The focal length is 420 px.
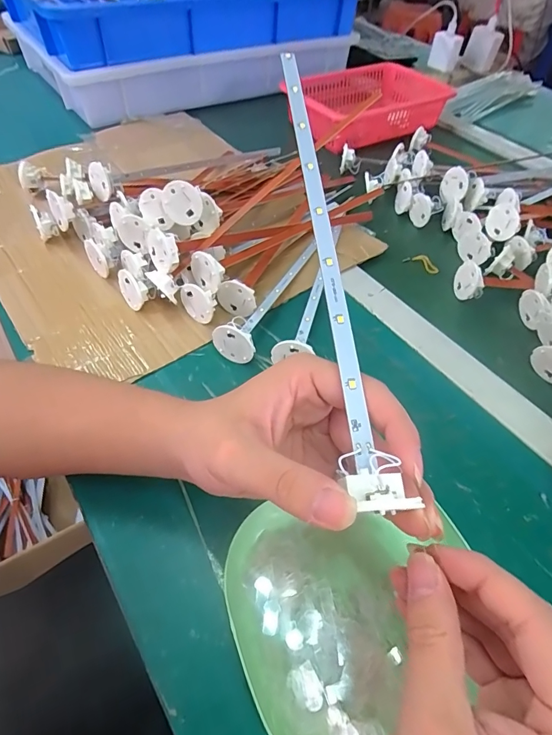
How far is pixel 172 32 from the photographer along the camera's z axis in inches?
24.24

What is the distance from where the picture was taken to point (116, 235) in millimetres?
431

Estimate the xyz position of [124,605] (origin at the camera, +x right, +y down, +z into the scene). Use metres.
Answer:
(-0.093, 0.146, 0.255)

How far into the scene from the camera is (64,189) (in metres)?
0.49

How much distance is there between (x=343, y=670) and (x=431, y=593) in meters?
0.10

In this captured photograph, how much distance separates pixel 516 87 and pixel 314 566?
3.042ft

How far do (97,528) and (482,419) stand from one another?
0.983 ft

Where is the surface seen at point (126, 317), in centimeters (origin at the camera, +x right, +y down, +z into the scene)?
(-14.2, -4.8, 39.6)

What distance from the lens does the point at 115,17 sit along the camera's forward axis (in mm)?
546

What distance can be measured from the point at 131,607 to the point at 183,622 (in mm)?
34

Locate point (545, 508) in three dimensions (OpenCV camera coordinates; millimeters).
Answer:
(189, 99, 292)

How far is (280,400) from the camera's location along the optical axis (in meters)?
0.20

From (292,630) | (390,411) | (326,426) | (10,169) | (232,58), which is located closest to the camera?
(390,411)

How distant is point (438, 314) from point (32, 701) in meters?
0.54

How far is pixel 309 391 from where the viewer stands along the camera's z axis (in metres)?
0.20

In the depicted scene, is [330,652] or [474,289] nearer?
[330,652]

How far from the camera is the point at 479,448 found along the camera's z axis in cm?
32.1

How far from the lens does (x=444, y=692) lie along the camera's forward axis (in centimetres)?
14.1

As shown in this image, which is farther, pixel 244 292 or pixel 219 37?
pixel 219 37

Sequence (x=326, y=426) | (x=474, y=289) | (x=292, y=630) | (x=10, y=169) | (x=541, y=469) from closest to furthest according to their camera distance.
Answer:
(x=326, y=426) → (x=292, y=630) → (x=541, y=469) → (x=474, y=289) → (x=10, y=169)

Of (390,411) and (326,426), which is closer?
(390,411)

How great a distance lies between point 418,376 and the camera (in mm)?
365

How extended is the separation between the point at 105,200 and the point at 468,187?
0.42m
